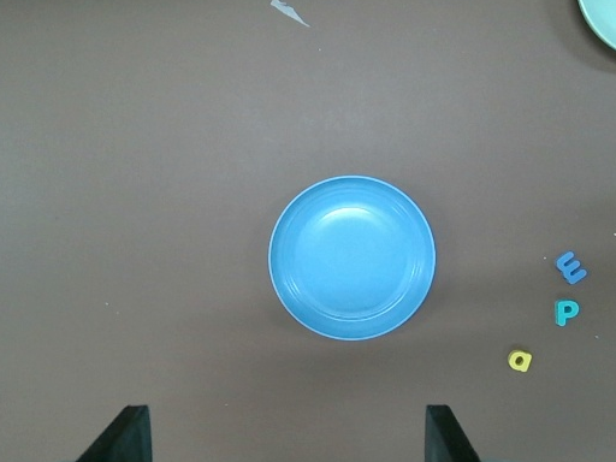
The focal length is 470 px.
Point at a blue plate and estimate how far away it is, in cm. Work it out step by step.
Position in the image: (351, 243)
Edges: (268, 258), (434, 258)
Apparent size = 434 - 268 = 166 px
Physical size ≈ 19.7 cm
Depth = focal length · physical size / apparent size = 470 · 19.7 / 166 = 55.8 cm
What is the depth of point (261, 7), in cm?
55.6
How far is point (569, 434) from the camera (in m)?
0.587
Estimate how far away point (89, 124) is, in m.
0.579
